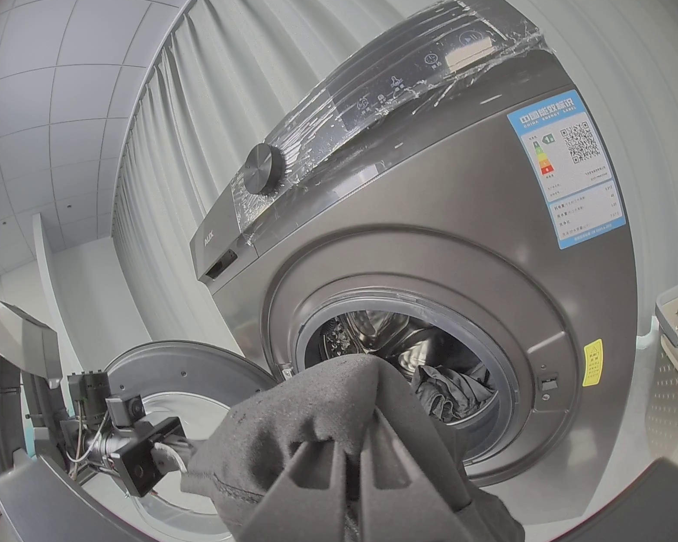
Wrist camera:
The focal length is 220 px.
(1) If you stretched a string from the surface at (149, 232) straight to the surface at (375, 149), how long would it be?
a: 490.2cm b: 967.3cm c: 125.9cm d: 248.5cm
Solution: d
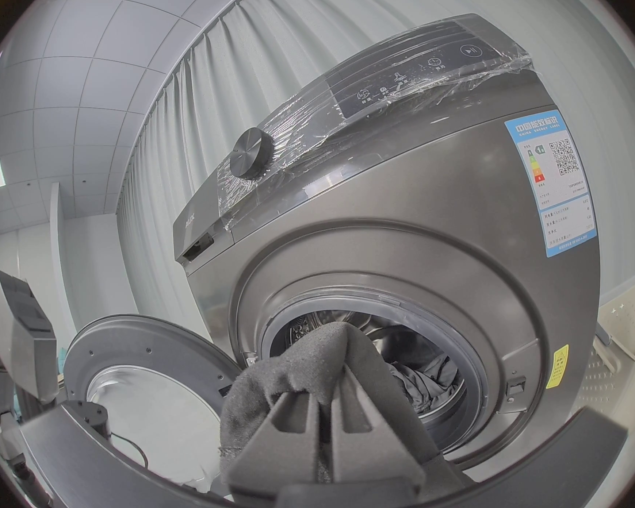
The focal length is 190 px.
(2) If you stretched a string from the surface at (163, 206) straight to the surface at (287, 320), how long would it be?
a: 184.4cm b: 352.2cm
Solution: a
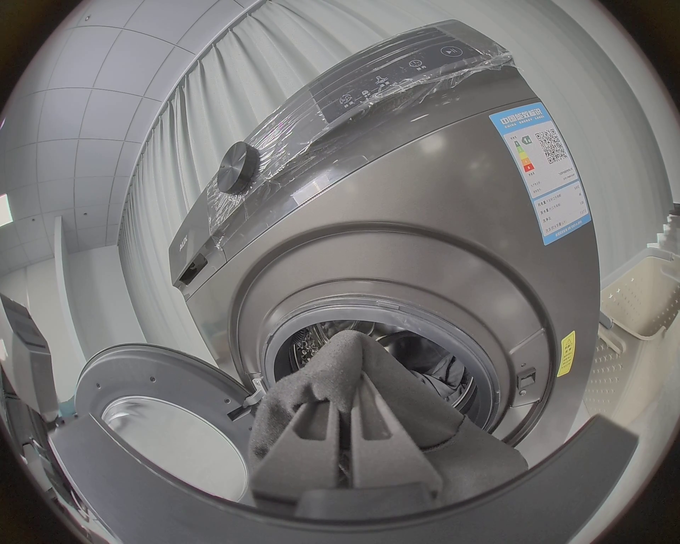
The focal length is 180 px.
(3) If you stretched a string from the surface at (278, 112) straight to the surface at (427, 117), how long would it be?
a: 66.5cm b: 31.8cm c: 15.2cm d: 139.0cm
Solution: c
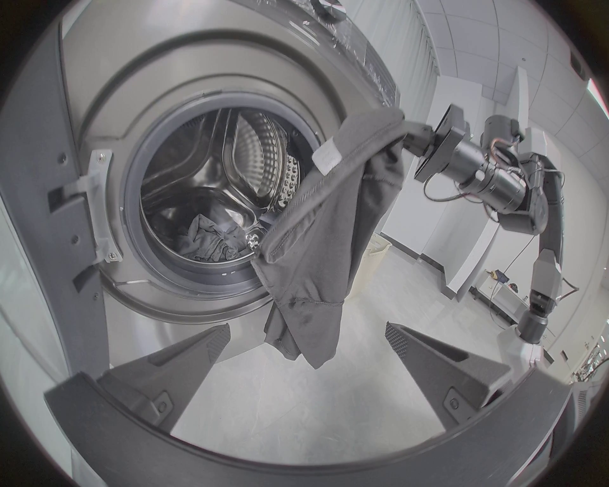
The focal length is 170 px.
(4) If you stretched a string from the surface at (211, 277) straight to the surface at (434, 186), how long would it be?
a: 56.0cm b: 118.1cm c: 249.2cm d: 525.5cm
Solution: c
